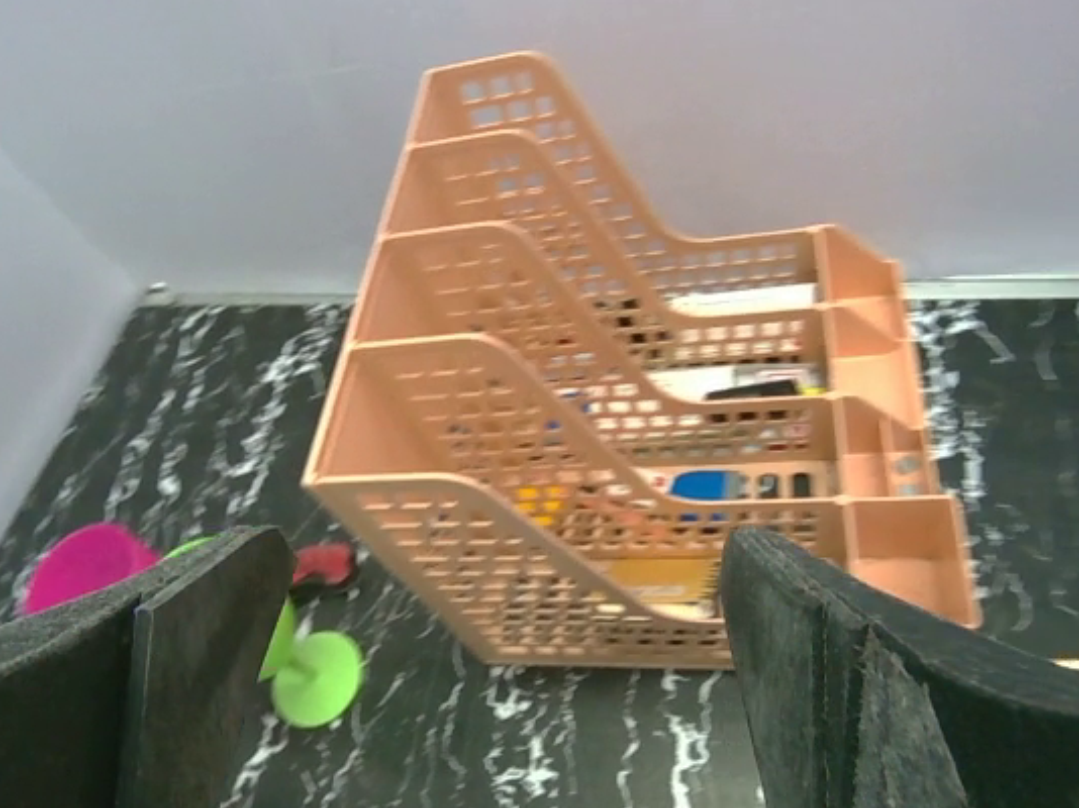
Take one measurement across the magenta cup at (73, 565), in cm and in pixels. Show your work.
Actual size ≈ 8.0 cm
Opposite edges: (31, 582), (140, 539)
Apparent size = sqrt((140 - 31)^2 + (582 - 539)^2) = 117 px
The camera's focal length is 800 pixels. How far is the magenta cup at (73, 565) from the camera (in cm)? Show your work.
Distance from the camera = focal length * actual size / apparent size = 800 * 8.0 / 117 = 54.7 cm
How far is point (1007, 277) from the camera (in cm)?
64.8
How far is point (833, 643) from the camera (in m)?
0.098
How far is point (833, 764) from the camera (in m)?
0.099
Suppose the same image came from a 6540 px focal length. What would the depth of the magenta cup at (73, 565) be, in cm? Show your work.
Distance from the camera = focal length * actual size / apparent size = 6540 * 8.0 / 117 = 447.2 cm
